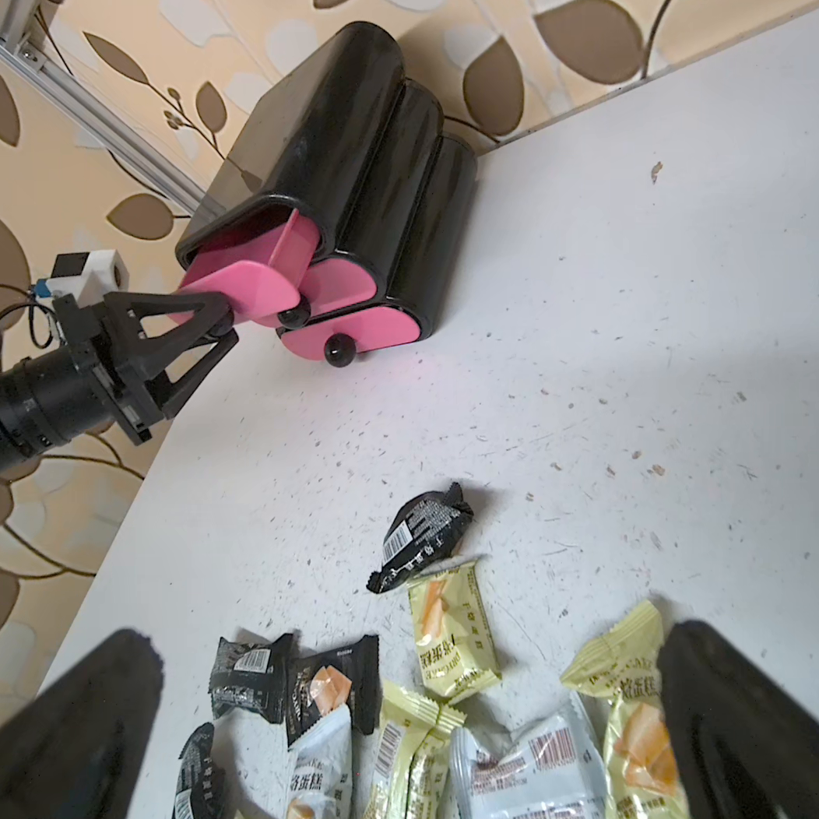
jaw tip to the white packet @ x=321, y=786 distance (centimetres)	27.2
the yellow packet @ x=456, y=647 lateral offset (centimetres)	right 3.2
the yellow packet @ x=456, y=647 camera range (centimetres)	29.2
